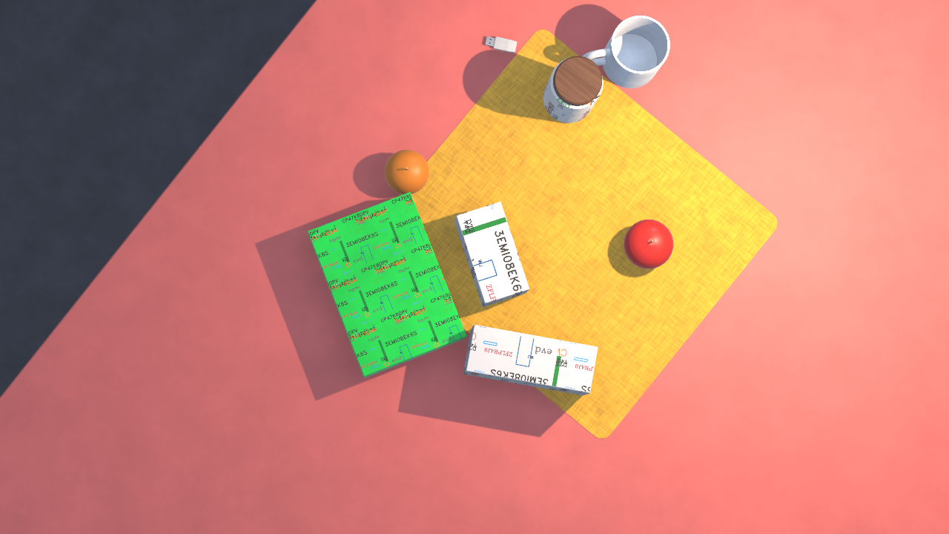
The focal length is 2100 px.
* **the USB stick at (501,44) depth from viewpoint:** 9.5 feet.
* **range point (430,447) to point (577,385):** 0.7 feet.
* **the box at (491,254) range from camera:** 9.2 feet.
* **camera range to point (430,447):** 9.3 feet.
